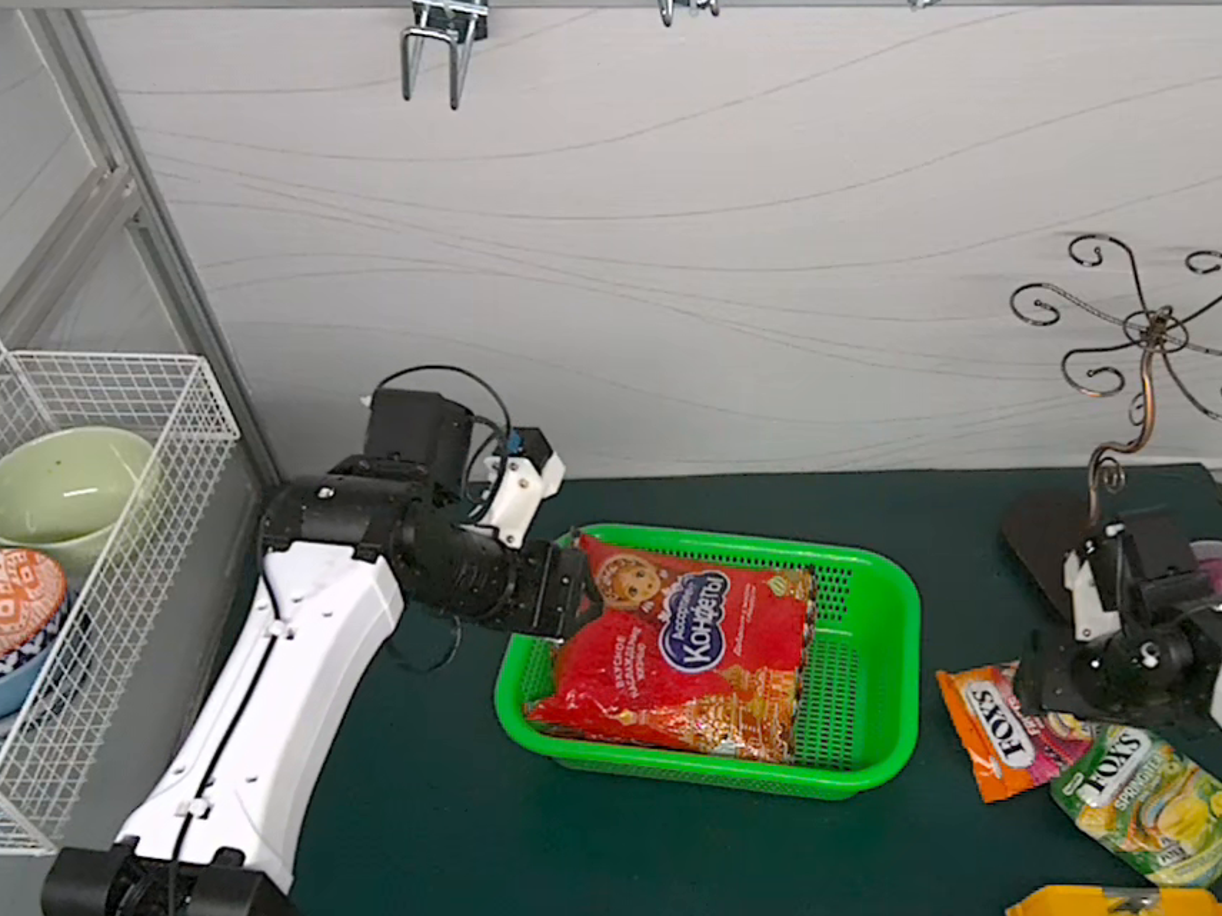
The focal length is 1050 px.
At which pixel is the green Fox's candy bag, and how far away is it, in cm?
(1155, 806), 93.6 cm
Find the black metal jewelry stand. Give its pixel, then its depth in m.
(1155, 335), 0.917 m
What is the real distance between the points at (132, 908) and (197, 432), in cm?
41.9
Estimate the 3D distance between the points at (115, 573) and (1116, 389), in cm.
74.5
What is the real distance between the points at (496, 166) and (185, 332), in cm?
37.6
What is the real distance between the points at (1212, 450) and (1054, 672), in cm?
61.9
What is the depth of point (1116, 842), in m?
0.926
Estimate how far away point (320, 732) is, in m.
0.516
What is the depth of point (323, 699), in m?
0.517
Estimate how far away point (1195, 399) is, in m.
0.843
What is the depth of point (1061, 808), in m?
0.948
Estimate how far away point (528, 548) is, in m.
0.731
